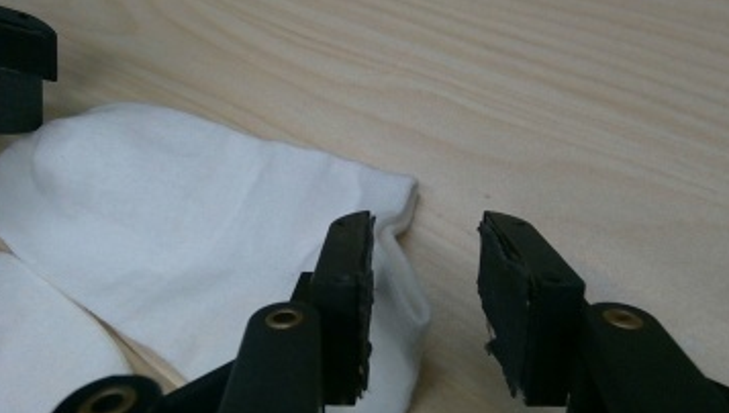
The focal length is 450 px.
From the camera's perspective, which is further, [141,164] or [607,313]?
[141,164]

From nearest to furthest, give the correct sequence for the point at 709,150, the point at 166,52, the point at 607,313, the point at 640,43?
the point at 607,313
the point at 709,150
the point at 640,43
the point at 166,52

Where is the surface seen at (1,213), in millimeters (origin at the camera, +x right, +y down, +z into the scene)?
(-142, 3, 180)

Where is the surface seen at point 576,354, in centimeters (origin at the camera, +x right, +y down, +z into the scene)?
(3.3, 2.3, 6.6)

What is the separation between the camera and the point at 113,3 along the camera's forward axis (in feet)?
0.76

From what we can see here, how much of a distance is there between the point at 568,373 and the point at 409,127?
10.7 cm

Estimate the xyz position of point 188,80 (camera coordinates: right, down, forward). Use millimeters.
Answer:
(-74, -53, 194)

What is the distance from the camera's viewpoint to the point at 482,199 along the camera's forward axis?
0.460ft

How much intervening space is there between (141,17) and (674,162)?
0.23 metres

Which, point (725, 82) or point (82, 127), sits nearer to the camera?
point (725, 82)

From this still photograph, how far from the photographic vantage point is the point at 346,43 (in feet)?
0.60

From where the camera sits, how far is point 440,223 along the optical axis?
0.457 feet

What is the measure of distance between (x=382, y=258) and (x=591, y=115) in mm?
87

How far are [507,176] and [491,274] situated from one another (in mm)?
65

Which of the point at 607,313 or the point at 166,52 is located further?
the point at 166,52

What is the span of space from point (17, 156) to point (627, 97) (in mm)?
237

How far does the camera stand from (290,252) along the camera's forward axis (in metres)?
0.14

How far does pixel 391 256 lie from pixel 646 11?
135 millimetres

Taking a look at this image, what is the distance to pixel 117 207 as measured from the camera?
0.16 metres

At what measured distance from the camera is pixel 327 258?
78 mm

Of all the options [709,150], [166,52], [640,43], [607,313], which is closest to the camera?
[607,313]

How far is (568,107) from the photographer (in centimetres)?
14.9

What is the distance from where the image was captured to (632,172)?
0.13 metres
